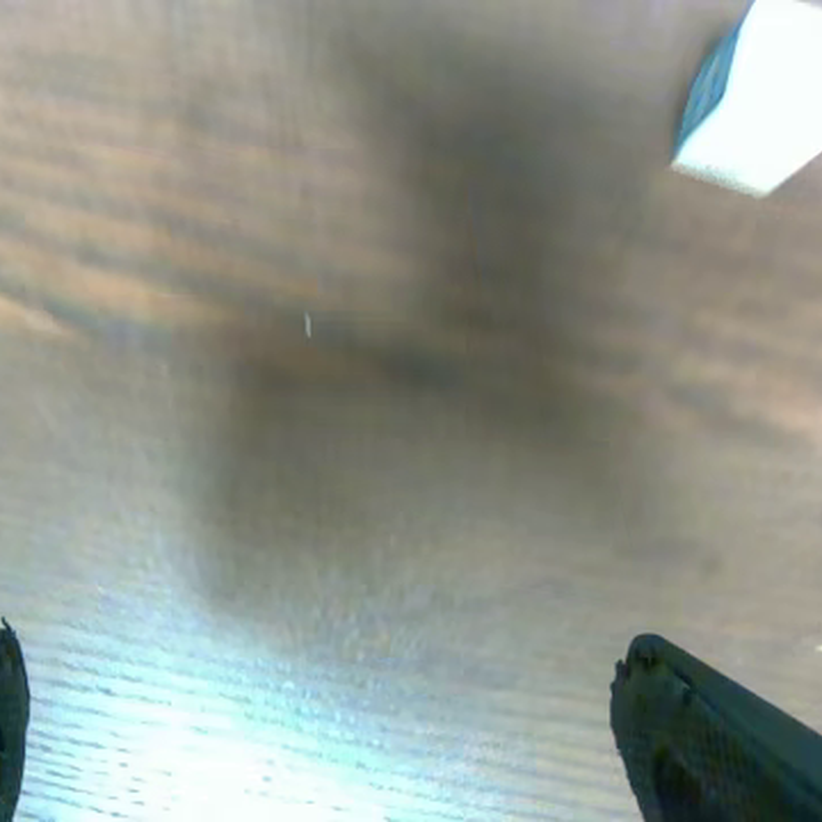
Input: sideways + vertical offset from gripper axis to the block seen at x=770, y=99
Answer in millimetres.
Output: 116 to the right / 62 up
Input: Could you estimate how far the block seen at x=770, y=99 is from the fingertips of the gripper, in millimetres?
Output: 189
